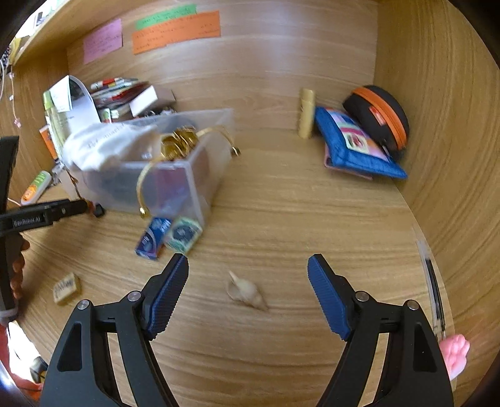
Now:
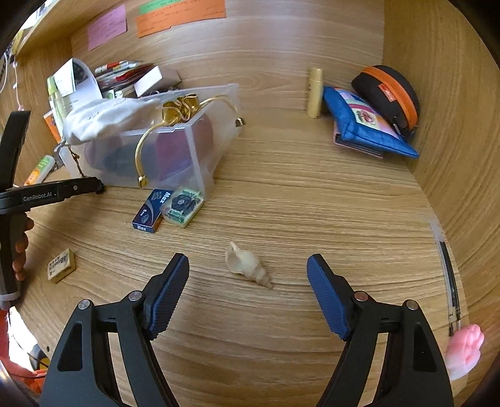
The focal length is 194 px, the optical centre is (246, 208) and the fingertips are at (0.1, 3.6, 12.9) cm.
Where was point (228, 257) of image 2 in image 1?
[228, 285]
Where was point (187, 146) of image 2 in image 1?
[187, 181]
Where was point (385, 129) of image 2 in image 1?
[374, 152]
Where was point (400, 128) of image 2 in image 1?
[389, 150]
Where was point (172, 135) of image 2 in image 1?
[172, 171]
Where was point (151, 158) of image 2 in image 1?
[151, 188]
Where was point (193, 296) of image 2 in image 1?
[198, 319]
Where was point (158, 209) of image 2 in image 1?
[160, 238]
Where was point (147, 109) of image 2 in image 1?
[145, 137]
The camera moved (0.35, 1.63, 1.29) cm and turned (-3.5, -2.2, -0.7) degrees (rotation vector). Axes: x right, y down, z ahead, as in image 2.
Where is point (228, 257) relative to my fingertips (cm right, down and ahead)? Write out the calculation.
In image 1: (228, 285)
Lens distortion: too large to triangulate
Estimated depth ~ 13.4 cm
Right of the camera = (x - centre x) * depth / focal length = (228 - 246) * 13.4 / 194 = -1.2 cm
Down from the camera = (y - centre y) * depth / focal length = (257 - 208) * 13.4 / 194 = 3.4 cm
From the fingertips = (right, down, depth) - fingertips = (-1.2, 3.4, 13.4) - (0.1, 3.6, 12.9) = (-1.3, -0.2, 0.5) cm
Between the fingers? yes
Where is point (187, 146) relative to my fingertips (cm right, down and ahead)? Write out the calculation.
In image 1: (187, 181)
Lens distortion: too large to triangulate
Estimated depth ~ 14.2 cm
Right of the camera ~ -4.6 cm
Down from the camera ~ -4.9 cm
From the fingertips = (right, down, depth) - fingertips = (-4.6, -4.9, 14.2) - (0.1, 3.6, 12.9) = (-4.7, -8.5, 1.3) cm
Between the fingers? no
